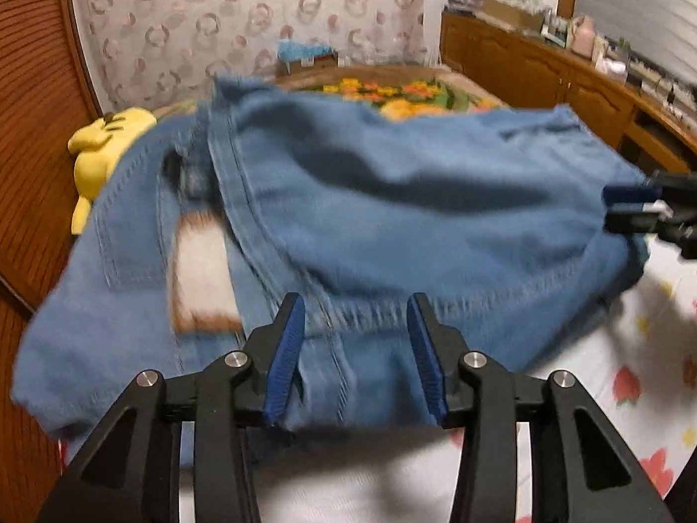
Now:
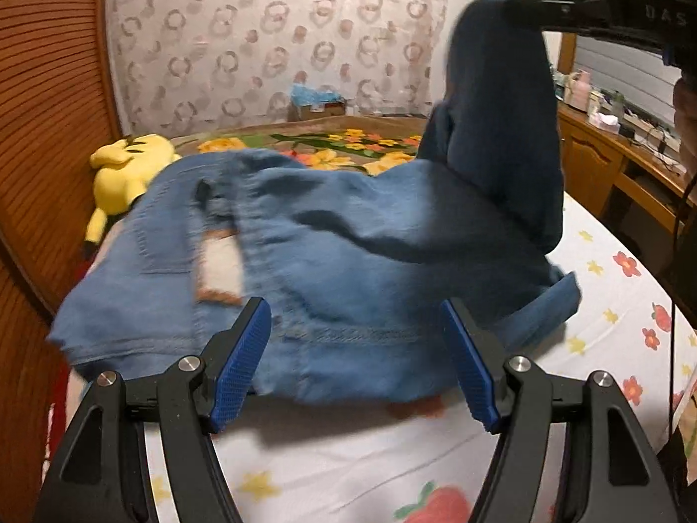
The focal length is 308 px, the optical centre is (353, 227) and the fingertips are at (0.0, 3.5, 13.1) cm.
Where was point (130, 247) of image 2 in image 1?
[95, 254]
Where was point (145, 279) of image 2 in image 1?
[114, 300]
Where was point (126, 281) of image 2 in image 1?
[92, 305]
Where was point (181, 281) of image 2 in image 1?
[155, 298]
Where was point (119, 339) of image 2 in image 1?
[90, 393]
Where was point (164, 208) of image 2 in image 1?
[132, 194]
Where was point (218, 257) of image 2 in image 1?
[198, 257]
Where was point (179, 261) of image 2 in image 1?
[152, 269]
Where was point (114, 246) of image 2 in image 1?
[76, 254]
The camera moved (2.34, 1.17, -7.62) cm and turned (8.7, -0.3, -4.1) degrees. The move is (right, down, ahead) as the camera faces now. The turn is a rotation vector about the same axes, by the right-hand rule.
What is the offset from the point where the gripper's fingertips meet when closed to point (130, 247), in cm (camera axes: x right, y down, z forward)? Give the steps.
Match in image 1: (95, 254)
Lens distortion: too large to triangulate
Depth by eye ≈ 24.0 cm
Right of the camera ≈ -21.5 cm
Down from the camera ≈ 2.0 cm
Offset = (right, down, depth) - fingertips = (-21.5, 2.0, 24.0) - (0.0, 3.5, 13.1) = (-21.5, -1.5, 10.9) cm
Between the fingers? no
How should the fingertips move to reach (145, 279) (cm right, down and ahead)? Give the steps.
Match in image 1: (114, 300)
Lens distortion: noticeable, but triangulation still works here
Corrected for the turn = (114, 300) rotated by (-8.7, 0.3, 4.1) degrees = (99, 333)
Parallax in y = 333 - 279 = 54 px
Pixels from centre = 333 - 227 = 106 px
Depth = (focal length × move down - pixels from centre × move ahead) / parallax = (308 × 1.17 - 106 × (-7.62)) / 54 = (360.36 - (-807.72)) / 54 = 1168.08 / 54 = 21.6 cm
Right of the camera ≈ -17.7 cm
Down from the camera ≈ 4.5 cm
Offset = (right, down, depth) - fingertips = (-17.7, 4.5, 21.6) - (0.0, 3.5, 13.1) = (-17.7, 1.0, 8.5) cm
Between the fingers? no
